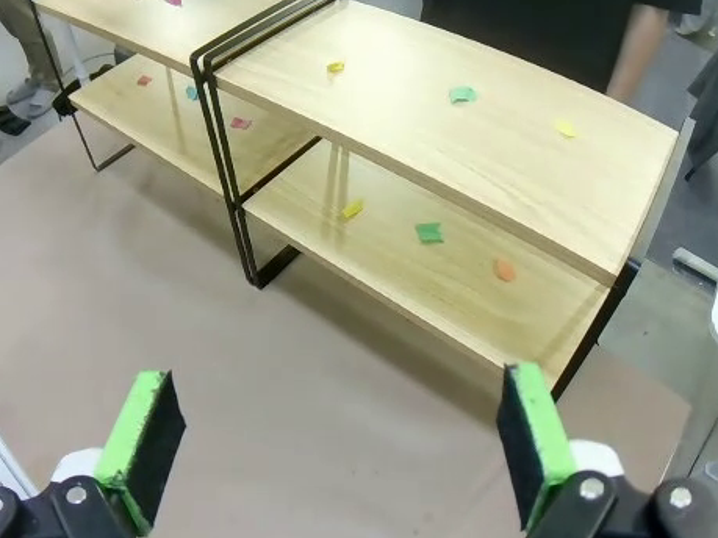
**Question:** What's the depth of the spot at pixel (x=313, y=149) in this frame?
**Answer:** Its depth is about 69.9 cm.

**Question:** Which is the closer of the two, the spot at pixel (x=689, y=377) or the spot at pixel (x=712, y=164)?
**Answer:** The spot at pixel (x=689, y=377), it seems.

**Question:** Which is closer to where the photo was taken from, the spot at pixel (x=104, y=357) or the spot at pixel (x=369, y=57)?
**Answer:** That's the spot at pixel (x=369, y=57).

**Question:** How far does the camera sit from the spot at pixel (x=138, y=122)?
**Answer:** About 73.3 cm from the camera.

**Question:** Estimate the camera's range to the spot at pixel (x=623, y=3).
**Answer:** It's 67.7 cm away.

